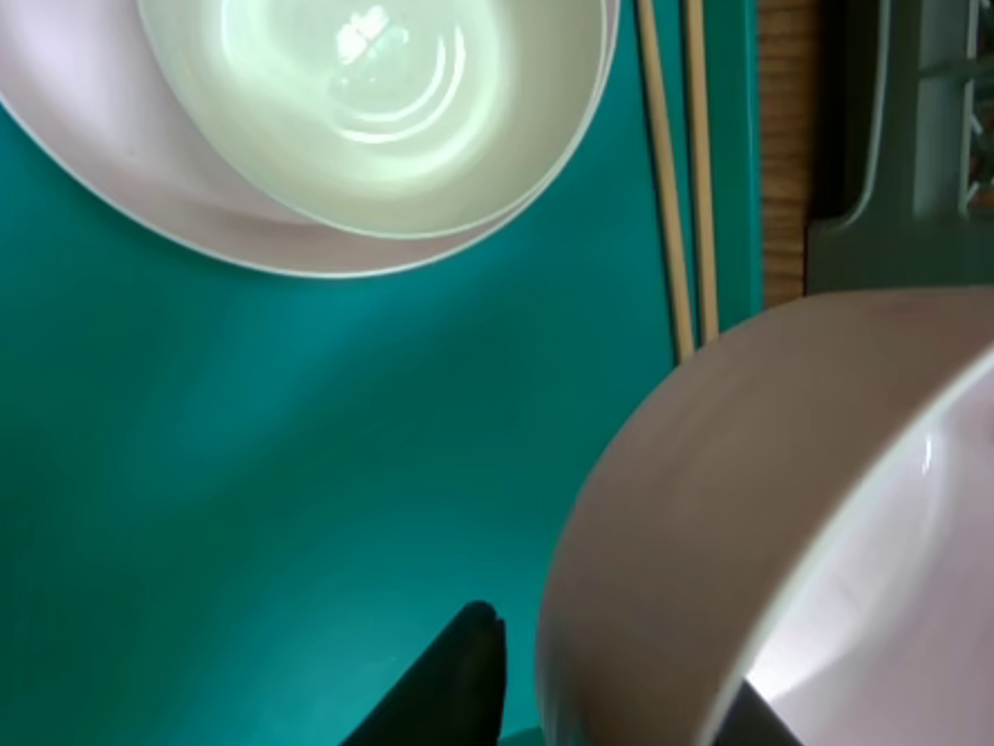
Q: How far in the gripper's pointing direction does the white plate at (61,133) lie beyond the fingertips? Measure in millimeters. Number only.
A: 127
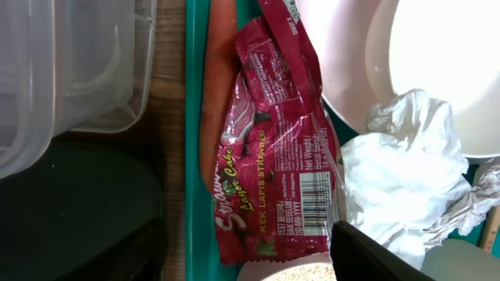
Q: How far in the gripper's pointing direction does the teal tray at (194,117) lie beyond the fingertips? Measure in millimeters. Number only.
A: 75
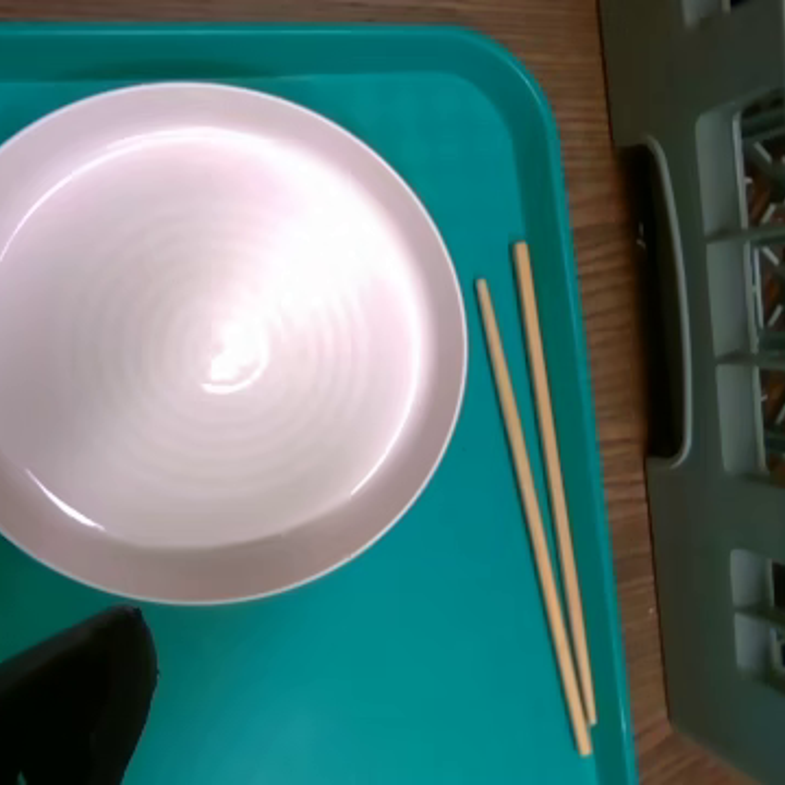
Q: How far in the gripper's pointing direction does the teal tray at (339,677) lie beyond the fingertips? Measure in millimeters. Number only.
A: 145
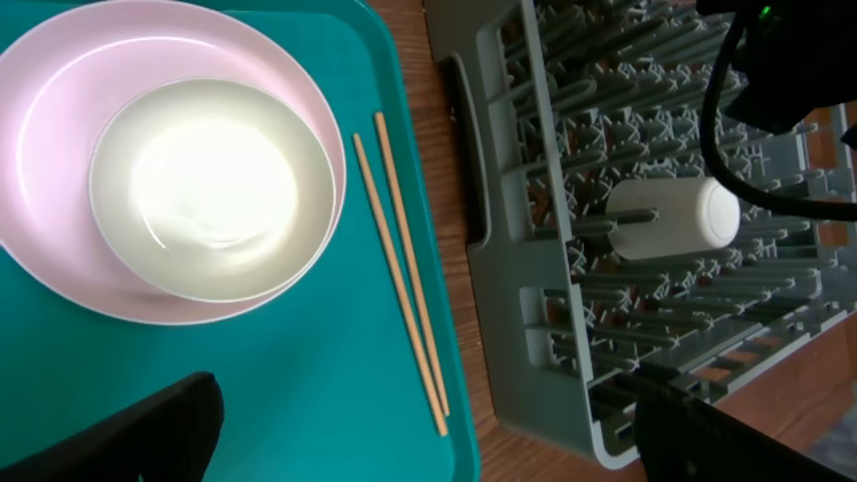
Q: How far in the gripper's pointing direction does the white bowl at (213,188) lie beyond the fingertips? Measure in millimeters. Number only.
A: 182
